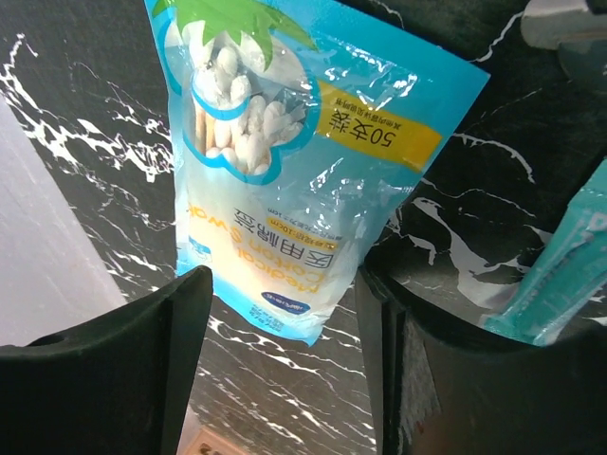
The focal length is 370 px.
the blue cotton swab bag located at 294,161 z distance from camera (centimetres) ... 10.7
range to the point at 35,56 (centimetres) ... 18.0
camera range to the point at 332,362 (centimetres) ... 21.8
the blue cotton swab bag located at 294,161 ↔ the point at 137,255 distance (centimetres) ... 21.0
